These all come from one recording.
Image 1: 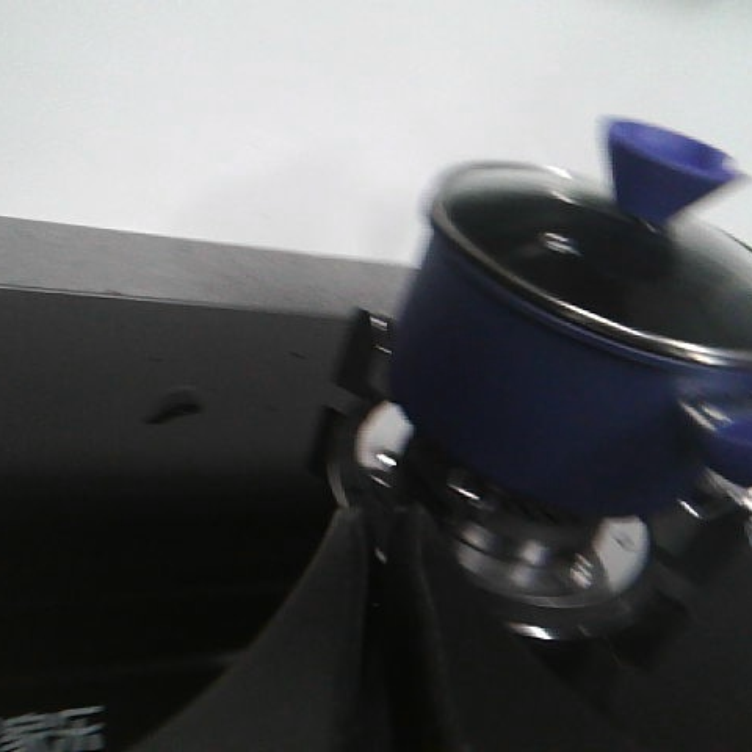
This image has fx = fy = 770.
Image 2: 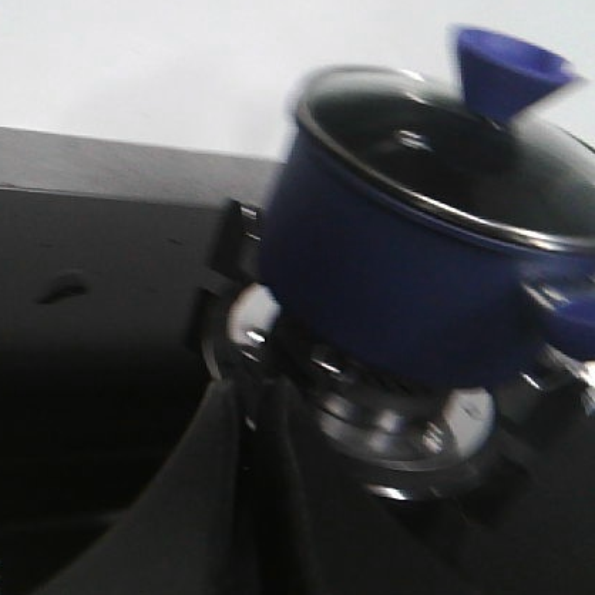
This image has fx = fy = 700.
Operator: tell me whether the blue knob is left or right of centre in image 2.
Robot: right
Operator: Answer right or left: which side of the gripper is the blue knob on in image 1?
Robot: right
